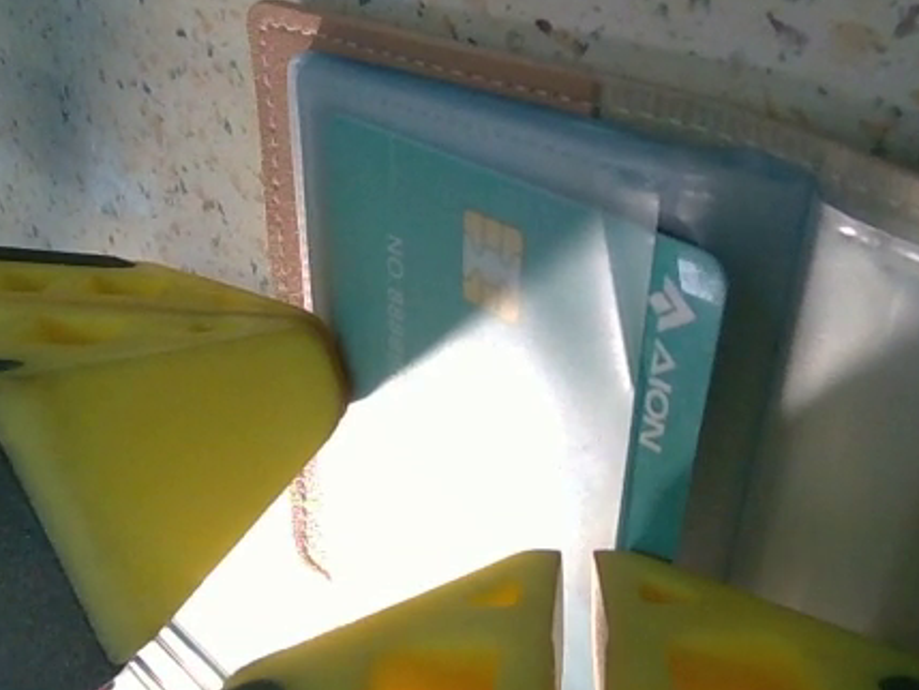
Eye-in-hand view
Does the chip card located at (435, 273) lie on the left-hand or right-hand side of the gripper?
Left.
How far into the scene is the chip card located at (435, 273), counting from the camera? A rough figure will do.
Approx. 9 cm.
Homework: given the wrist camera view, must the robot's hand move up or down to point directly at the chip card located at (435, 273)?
Up.
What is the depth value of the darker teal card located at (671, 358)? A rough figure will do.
Approx. 8 cm.
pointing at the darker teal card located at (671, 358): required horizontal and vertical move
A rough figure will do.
Right 1 cm and up 3 cm.
